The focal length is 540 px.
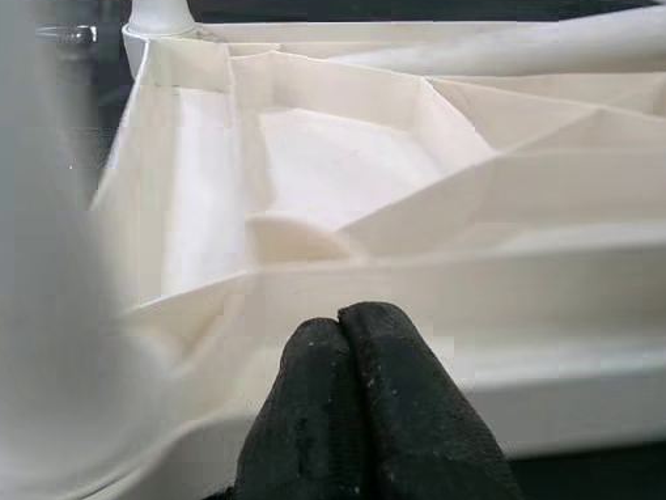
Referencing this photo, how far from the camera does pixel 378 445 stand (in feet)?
0.206

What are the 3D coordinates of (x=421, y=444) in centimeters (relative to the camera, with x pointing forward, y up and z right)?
(6.0, -2.2, 1.0)

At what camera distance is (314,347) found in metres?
0.078

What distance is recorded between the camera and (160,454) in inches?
4.22

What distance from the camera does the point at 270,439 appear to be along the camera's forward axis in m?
0.064

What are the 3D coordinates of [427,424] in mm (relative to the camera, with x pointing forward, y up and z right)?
(62, -21, 11)

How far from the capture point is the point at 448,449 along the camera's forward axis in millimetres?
59

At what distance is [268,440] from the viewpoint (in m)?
0.064

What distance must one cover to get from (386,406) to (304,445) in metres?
0.012

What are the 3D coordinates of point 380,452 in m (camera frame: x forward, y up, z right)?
(0.062, -0.024, 0.005)

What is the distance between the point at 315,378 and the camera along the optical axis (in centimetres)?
7.0

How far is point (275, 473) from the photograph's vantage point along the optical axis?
59mm

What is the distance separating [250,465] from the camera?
63mm
